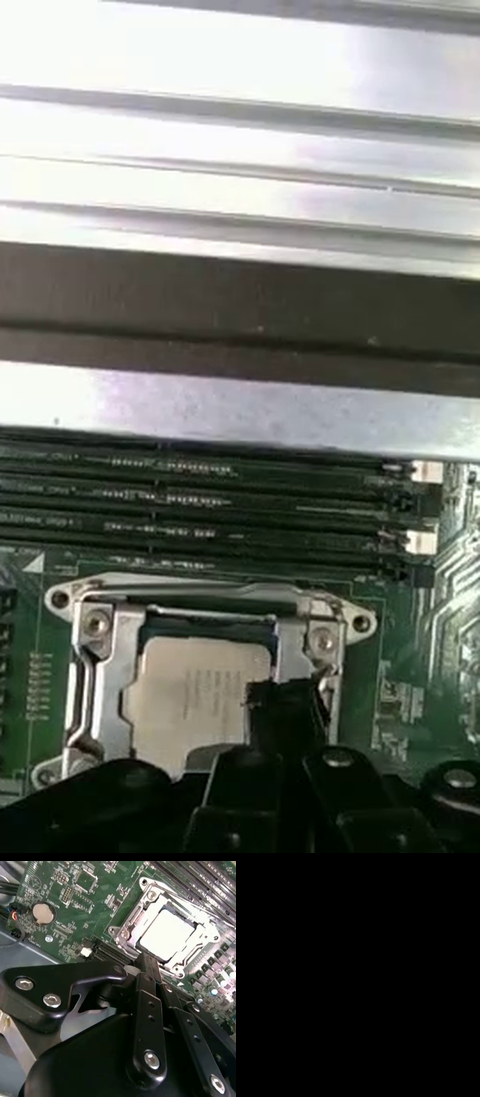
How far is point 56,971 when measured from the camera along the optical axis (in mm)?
90

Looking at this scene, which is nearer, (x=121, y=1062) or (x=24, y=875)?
(x=121, y=1062)

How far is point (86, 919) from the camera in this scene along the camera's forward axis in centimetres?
20.1

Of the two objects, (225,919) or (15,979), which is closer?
(15,979)

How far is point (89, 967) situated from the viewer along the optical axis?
104mm

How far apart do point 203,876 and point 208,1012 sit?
164 millimetres

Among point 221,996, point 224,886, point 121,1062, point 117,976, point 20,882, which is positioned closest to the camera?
point 121,1062

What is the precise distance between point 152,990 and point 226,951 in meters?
0.138

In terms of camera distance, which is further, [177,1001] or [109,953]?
[109,953]

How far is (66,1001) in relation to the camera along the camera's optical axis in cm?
7.7

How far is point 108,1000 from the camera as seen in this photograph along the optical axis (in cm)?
11.0

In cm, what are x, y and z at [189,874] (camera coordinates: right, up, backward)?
(6.4, 9.4, -16.9)

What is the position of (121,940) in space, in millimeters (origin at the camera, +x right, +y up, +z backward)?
(4, 40, -205)

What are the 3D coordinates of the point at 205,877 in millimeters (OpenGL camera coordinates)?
(79, 92, -169)

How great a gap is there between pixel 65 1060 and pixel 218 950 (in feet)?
0.659

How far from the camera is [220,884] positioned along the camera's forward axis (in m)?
0.171

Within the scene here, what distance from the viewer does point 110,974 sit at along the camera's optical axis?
0.105 m

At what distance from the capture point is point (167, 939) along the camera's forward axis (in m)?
0.196

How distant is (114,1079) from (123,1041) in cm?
1.6

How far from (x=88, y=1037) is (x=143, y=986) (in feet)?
0.154

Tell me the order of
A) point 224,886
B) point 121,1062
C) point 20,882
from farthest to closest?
point 20,882 > point 224,886 > point 121,1062

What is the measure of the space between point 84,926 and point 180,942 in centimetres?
10.0

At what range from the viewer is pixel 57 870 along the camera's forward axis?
18.0 cm
